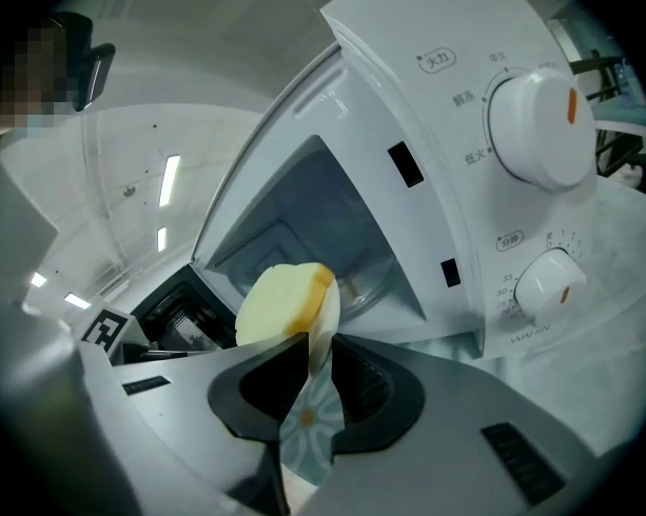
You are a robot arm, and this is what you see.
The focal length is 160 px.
Measured from the camera, the closer of the point at (209, 317) and the point at (296, 314) is the point at (296, 314).
In the depth comparison of the point at (179, 277) and the point at (370, 324), the closer one is the point at (370, 324).
The point at (193, 289) sits 23.5 cm from the camera.
